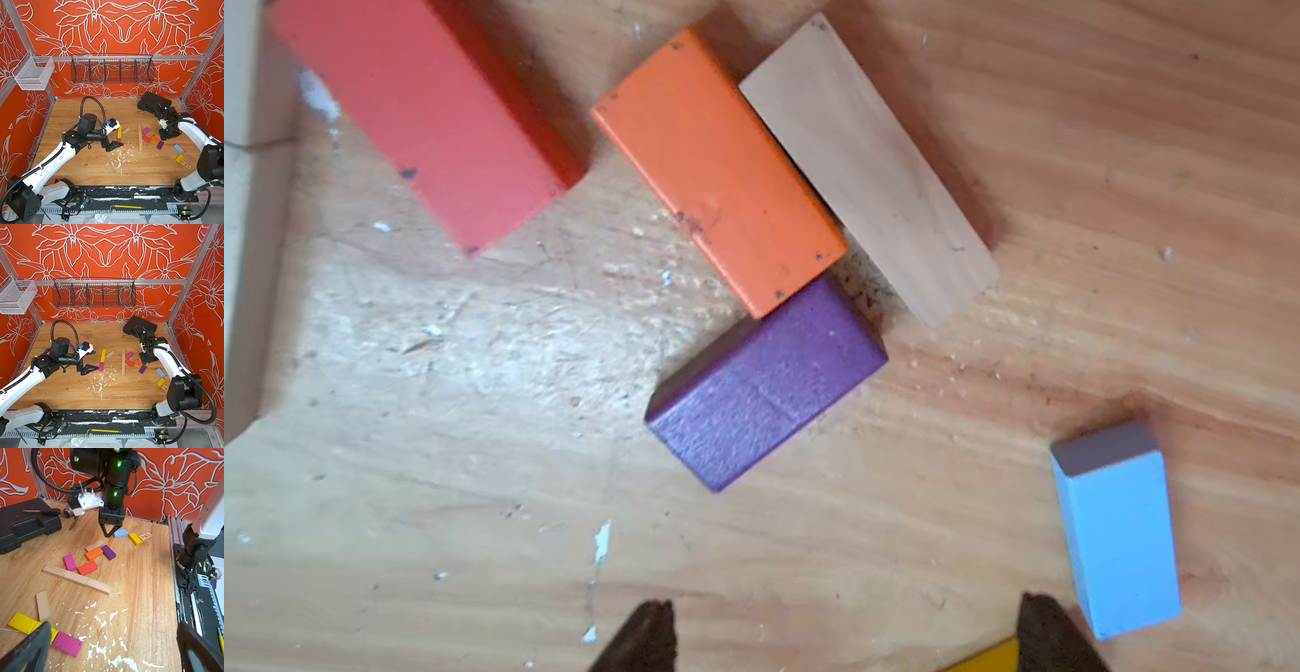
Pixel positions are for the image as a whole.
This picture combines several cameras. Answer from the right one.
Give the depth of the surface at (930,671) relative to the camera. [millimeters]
232 mm
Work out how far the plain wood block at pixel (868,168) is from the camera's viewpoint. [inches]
6.0 in
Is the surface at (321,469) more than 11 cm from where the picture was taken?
Yep
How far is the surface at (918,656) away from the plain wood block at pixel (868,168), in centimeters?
16.0 cm
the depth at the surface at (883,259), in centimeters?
16.1 cm
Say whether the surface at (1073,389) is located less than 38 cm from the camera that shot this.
Yep
